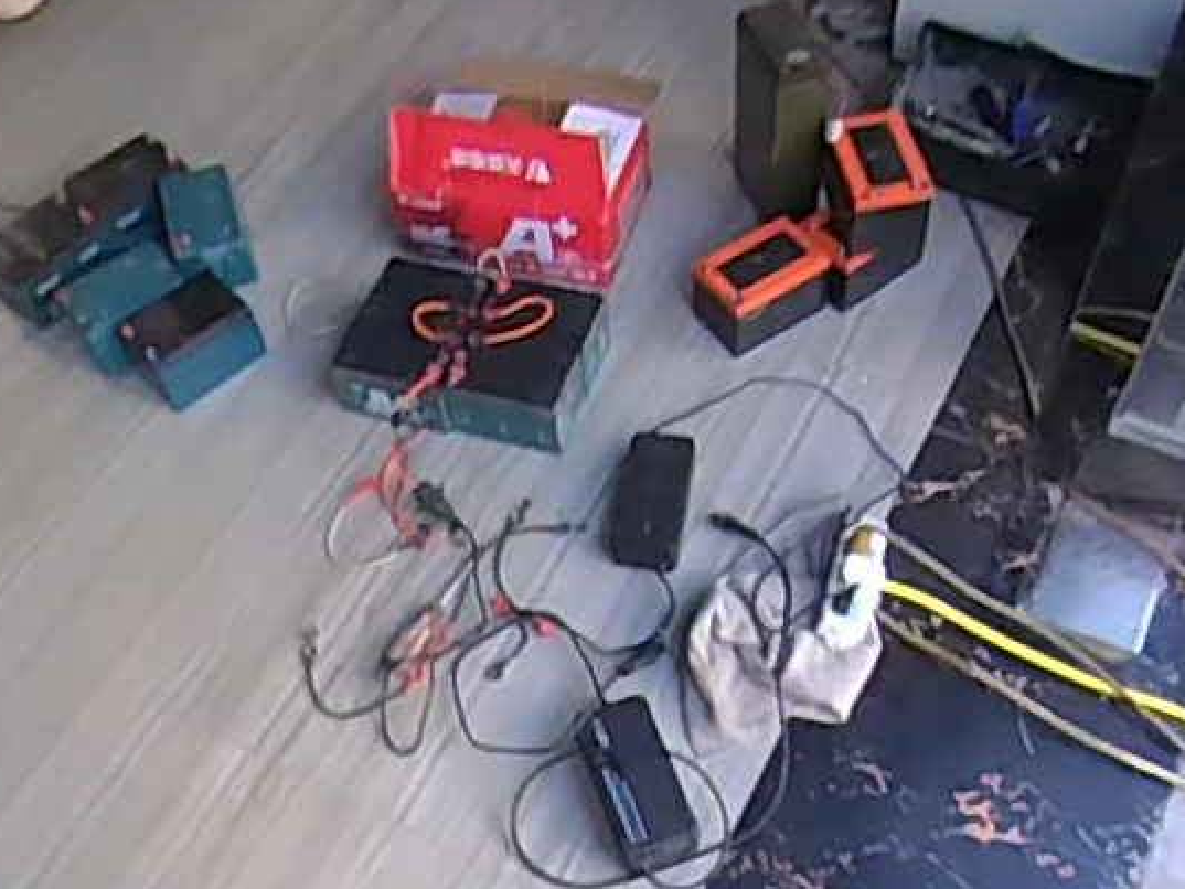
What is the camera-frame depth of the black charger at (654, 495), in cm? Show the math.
Opposite edges: (659, 430), (634, 569)
Real size across the line of sight: about 16.7 cm
Apparent size = sqrt((659 - 634)^2 + (569 - 430)^2) = 141 px
Focal length: about 1330 px
Depth = focal length * real size / apparent size = 1330 * 16.7 / 141 = 157.5 cm
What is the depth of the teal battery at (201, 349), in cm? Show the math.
Opposite edges: (140, 375), (248, 304)
Real size across the line of sight: about 16.7 cm
Apparent size = sqrt((248 - 140)^2 + (375 - 304)^2) = 129 px
Depth = focal length * real size / apparent size = 1330 * 16.7 / 129 = 172.2 cm
